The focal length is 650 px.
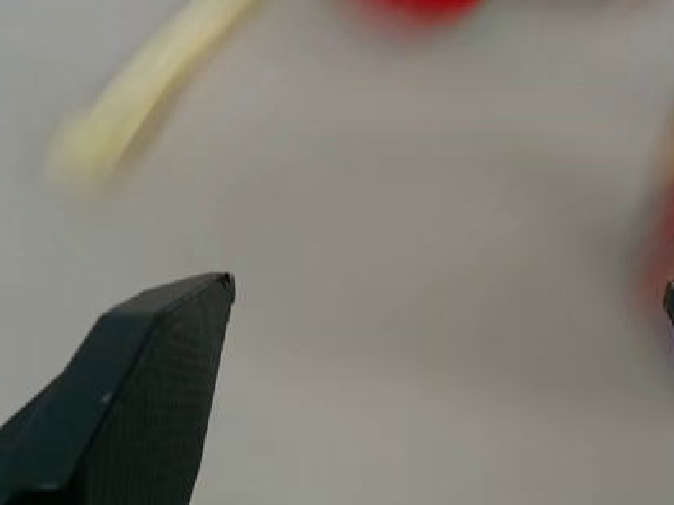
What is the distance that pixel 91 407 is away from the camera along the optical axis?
0.213ft

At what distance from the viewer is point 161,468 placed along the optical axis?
76 mm

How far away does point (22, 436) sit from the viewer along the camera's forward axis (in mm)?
63

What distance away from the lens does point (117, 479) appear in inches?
2.61

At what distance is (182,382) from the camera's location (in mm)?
83

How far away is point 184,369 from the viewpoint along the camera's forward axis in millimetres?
84

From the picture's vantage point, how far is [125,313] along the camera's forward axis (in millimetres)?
78

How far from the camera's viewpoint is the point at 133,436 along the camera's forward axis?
0.228ft
